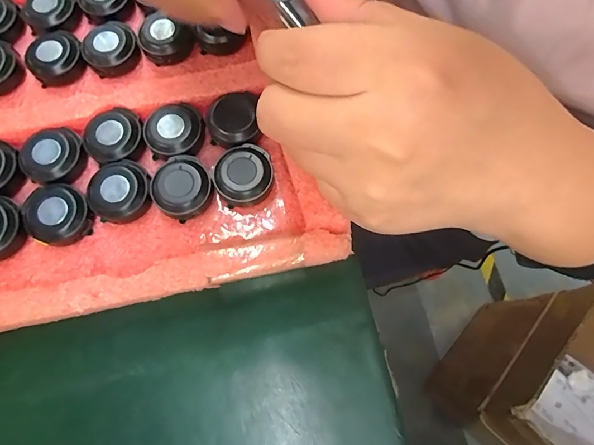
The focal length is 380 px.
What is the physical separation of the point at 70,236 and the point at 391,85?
15.9 centimetres

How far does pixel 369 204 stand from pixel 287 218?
0.193 ft

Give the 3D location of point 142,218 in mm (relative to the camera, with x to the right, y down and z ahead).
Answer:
(-78, -2, 192)

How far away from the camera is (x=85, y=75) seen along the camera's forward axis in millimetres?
216

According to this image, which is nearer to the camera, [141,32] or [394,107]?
[394,107]

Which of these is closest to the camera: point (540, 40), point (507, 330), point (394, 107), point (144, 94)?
point (394, 107)

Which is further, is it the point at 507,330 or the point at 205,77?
the point at 507,330

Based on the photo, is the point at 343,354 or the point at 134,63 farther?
the point at 134,63

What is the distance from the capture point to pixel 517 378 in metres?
0.602

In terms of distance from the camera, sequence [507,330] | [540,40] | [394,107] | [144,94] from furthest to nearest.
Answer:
[507,330] > [144,94] > [540,40] > [394,107]

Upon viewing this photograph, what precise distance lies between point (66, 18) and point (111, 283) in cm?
16.2

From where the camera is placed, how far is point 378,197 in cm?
14.1

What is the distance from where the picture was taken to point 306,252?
0.176 metres

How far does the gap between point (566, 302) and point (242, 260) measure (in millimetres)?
672

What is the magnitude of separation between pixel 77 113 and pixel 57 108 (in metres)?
0.011

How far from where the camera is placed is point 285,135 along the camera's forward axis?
0.138 metres

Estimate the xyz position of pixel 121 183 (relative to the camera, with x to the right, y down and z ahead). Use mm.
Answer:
(-86, -19, 185)

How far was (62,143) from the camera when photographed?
19.1 cm

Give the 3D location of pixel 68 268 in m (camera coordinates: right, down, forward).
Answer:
(-0.112, 0.023, 0.185)

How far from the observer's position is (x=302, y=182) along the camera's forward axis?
7.33 inches

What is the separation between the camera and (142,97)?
7.83 inches

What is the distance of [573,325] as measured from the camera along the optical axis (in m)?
0.573
